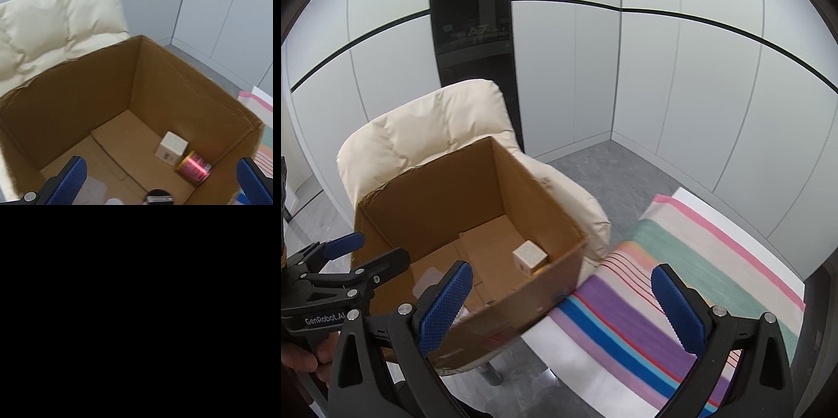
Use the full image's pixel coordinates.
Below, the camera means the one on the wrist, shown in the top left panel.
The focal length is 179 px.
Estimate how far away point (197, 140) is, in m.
0.368
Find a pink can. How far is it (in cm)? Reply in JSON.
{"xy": [195, 168], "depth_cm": 34.9}
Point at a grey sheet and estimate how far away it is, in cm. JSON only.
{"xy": [91, 197], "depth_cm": 28.3}
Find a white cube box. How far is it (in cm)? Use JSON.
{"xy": [172, 147], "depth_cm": 36.6}
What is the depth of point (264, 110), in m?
0.535
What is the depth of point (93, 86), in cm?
30.5
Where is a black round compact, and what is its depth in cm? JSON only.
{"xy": [159, 200], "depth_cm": 30.9}
